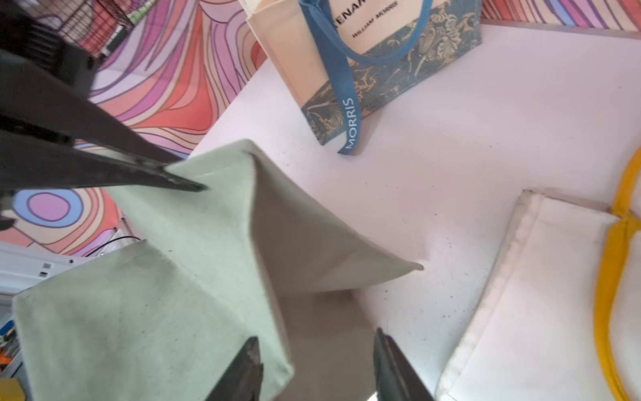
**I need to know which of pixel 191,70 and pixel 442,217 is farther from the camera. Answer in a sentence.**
Pixel 191,70 sits farther back.

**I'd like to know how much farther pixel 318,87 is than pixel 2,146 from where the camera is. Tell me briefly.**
13.9 inches behind.

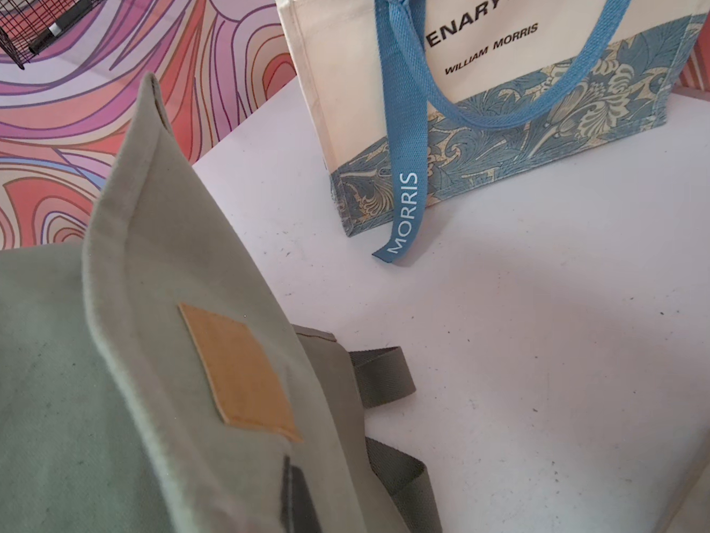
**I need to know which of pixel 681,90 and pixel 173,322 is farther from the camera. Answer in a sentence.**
Pixel 681,90 sits farther back.

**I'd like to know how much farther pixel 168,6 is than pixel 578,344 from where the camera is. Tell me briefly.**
6.5 inches behind.

